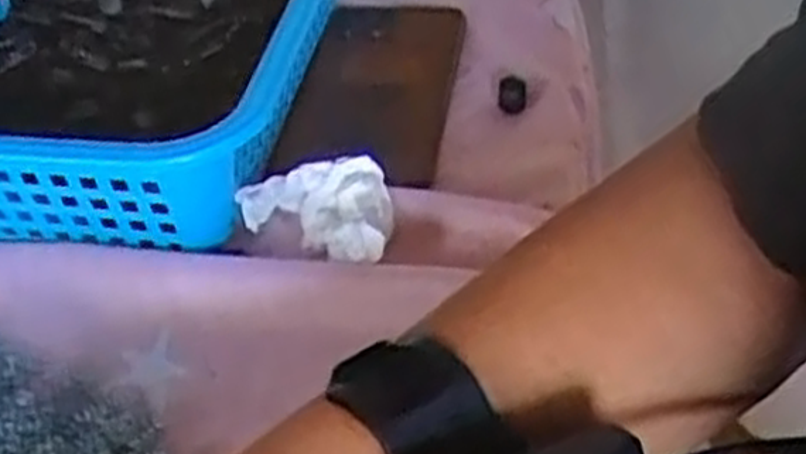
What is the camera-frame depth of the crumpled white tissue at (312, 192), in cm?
45.0
